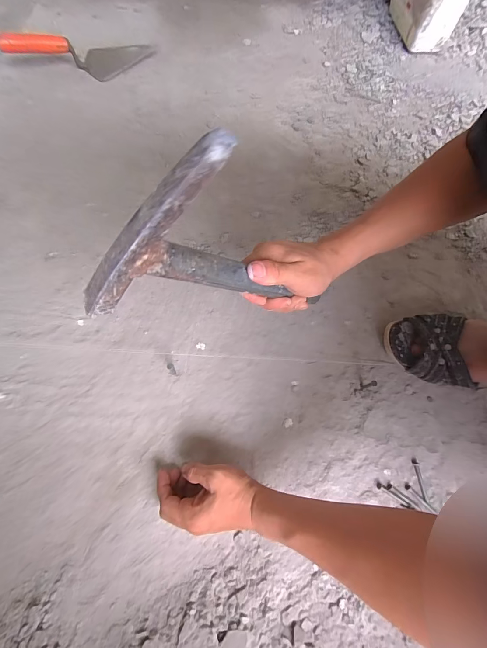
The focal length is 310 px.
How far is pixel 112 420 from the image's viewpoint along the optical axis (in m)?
0.44

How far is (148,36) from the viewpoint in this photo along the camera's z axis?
73.3 cm

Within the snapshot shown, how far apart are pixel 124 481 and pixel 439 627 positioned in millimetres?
353

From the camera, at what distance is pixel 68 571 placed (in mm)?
382

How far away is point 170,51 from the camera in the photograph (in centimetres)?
72.1

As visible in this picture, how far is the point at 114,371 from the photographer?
0.47 m

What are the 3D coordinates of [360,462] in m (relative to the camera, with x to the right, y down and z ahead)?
(0.161, 0.188, 0.434)

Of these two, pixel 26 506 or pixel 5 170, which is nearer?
pixel 26 506

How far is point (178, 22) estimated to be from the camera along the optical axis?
784 millimetres

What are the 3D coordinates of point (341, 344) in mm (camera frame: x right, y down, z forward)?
(156, 30, 495)

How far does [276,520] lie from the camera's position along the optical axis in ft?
1.04

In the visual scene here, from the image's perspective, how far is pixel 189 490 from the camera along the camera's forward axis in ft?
1.31

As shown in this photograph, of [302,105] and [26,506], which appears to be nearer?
[26,506]

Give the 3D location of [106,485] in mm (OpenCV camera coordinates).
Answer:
(-180, 210, 417)

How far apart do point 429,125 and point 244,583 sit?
0.92 metres

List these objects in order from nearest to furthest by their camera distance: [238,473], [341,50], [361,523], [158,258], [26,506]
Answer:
[158,258] < [361,523] < [238,473] < [26,506] < [341,50]

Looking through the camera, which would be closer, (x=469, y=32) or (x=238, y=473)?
(x=238, y=473)

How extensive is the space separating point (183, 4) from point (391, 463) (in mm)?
1195

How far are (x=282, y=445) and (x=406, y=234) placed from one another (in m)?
0.31

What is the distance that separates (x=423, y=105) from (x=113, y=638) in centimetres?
108.3

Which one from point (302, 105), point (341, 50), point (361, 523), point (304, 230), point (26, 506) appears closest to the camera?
point (361, 523)

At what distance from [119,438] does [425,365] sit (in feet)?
1.46

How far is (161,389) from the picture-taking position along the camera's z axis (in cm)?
45.9
